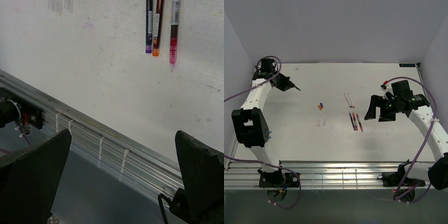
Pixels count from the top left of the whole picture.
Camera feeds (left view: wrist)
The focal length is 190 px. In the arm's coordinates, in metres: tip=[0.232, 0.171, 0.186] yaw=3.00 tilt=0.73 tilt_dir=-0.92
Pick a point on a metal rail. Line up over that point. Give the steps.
Metal rail: at (102, 138)
Spot straight below the gripper: (186, 87)
Offset right in the picture ~ -0.181 m
Offset up in the picture ~ -0.150 m
Picture right, in the arm's axes = (cos(yaw), sin(yaw)) = (cos(3.00), sin(3.00)) = (-0.990, 0.141)
Picture up, in the arm's axes = (-sin(yaw), cos(yaw)) = (-0.141, -0.990)
Move = offset right * picture right + offset up * picture up = -0.181 * (-0.990, 0.141) + (-0.150) * (-0.141, -0.990) = (0.200, 0.123) m
New position = tip + move = (0.232, 0.171) + (0.200, 0.123) = (0.432, 0.294) m
Distance to move = sqrt(0.200**2 + 0.123**2) = 0.235 m
Lined up already (within 0.02 m)? 0.235 >= 0.02, so no
